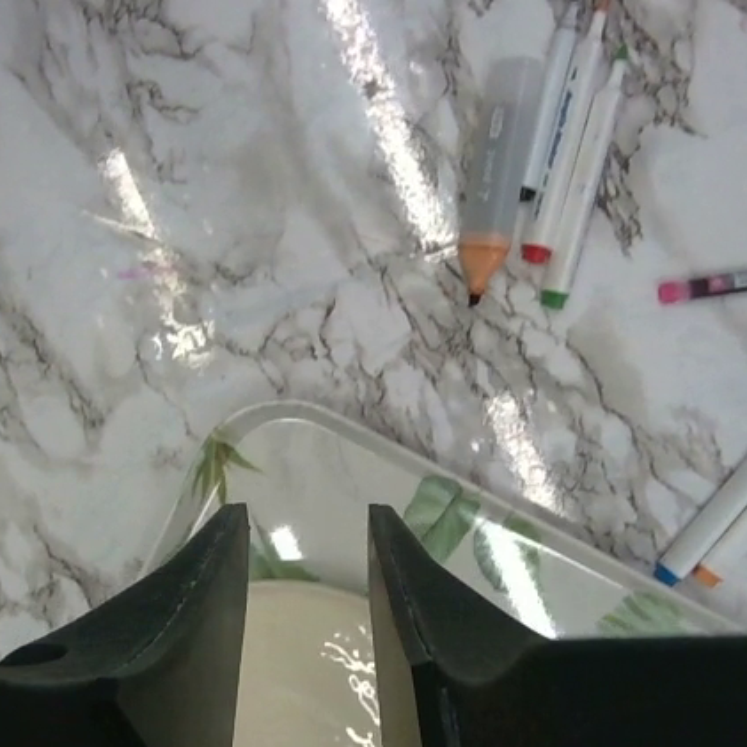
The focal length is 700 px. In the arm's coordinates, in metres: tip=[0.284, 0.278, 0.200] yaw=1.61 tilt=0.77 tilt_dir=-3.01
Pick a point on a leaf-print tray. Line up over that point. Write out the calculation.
Leaf-print tray: at (306, 469)
Spot straight below the gripper: (356, 433)
Error right in the picture ≈ -0.025 m
Error up in the picture ≈ -0.018 m
Picture right, in the arm's axes = (cos(yaw), sin(yaw)) = (cos(1.61), sin(1.61)) = (-0.039, 0.999)
Picture up, in the arm's axes = (-sin(yaw), cos(yaw)) = (-0.999, -0.039)
Move = error right * picture right + error up * picture up = -0.025 * (-0.039, 0.999) + (-0.018) * (-0.999, -0.039) = (0.019, -0.024) m
Goal = tip + move = (0.284, 0.278) + (0.019, -0.024) = (0.303, 0.254) m
Length of the move = sqrt(0.019^2 + (-0.024)^2) = 0.031 m
Lined up to begin with (within 0.02 m)? 0.031 >= 0.02, so no
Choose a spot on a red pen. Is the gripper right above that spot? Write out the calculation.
Red pen: at (735, 283)
Spot straight below the gripper: (356, 433)
Error right in the picture ≈ 0.164 m
Error up in the picture ≈ 0.065 m
Picture right, in the arm's axes = (cos(yaw), sin(yaw)) = (cos(1.61), sin(1.61)) = (-0.039, 0.999)
Picture up, in the arm's axes = (-sin(yaw), cos(yaw)) = (-0.999, -0.039)
Move = error right * picture right + error up * picture up = 0.164 * (-0.039, 0.999) + 0.065 * (-0.999, -0.039) = (-0.071, 0.161) m
Goal = tip + move = (0.284, 0.278) + (-0.071, 0.161) = (0.213, 0.439) m
Length of the move = sqrt((-0.071)^2 + 0.161^2) = 0.176 m
Lined up (within 0.02 m)? 0.176 >= 0.02, so no
